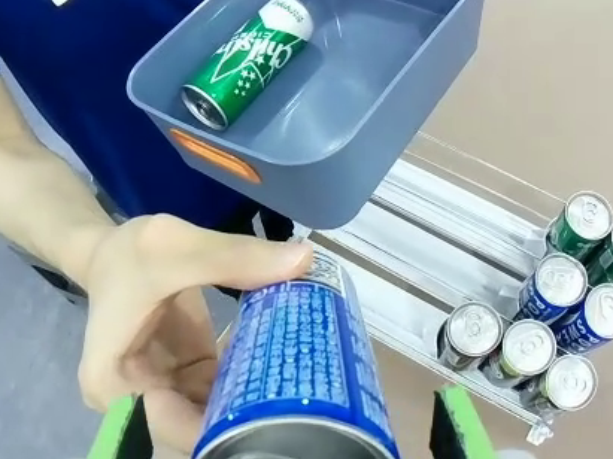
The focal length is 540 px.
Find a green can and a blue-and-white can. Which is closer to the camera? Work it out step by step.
Green can: at (246, 64), depth ≈ 42.8 cm
Blue-and-white can: at (297, 416), depth ≈ 13.5 cm
Comparison: 13.5 < 42.8
Closer to the camera: blue-and-white can
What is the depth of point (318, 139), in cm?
45.6
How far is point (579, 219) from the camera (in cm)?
46.9
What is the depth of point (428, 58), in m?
0.372
